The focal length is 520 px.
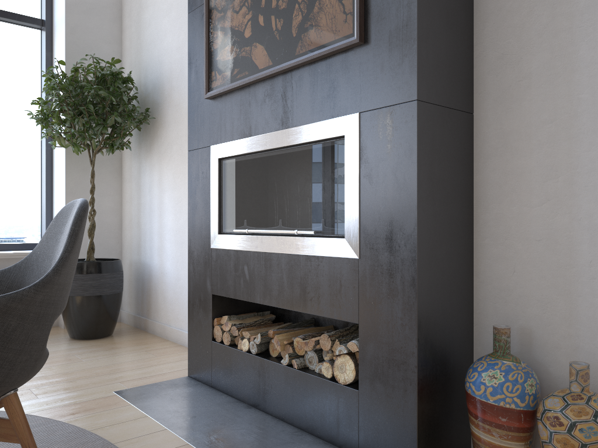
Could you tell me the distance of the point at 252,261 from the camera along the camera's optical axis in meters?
2.30

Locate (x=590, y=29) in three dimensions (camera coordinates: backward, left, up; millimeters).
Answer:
(-1528, -860, 574)

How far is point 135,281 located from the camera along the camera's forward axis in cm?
410

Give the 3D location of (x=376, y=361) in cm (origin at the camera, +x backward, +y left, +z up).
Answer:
(-174, -26, -46)

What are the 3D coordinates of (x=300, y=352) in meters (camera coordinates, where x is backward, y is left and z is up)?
(-2.11, -0.01, -0.52)

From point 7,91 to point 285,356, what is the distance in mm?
3482

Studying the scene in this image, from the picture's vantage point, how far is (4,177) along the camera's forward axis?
13.7ft

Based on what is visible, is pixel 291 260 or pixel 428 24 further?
pixel 291 260

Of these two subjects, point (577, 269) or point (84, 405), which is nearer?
point (577, 269)

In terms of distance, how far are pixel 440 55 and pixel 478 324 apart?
922 mm

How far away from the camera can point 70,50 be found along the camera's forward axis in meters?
4.05

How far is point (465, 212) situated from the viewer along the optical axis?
1.79m

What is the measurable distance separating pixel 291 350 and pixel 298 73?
1122 millimetres

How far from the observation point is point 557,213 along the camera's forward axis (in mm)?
1601

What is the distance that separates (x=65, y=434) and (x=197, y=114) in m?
1.59

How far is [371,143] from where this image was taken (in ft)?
5.78

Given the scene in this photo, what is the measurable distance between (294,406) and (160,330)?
6.24 feet

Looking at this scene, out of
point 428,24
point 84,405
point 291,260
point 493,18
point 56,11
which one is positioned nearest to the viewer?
point 428,24

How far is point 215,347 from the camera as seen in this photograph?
2.55m

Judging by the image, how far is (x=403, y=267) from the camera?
5.44 feet

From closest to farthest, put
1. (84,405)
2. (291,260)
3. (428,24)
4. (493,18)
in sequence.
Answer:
(428,24) → (493,18) → (291,260) → (84,405)

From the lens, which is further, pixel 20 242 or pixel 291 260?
pixel 20 242

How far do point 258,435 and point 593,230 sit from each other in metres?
1.38
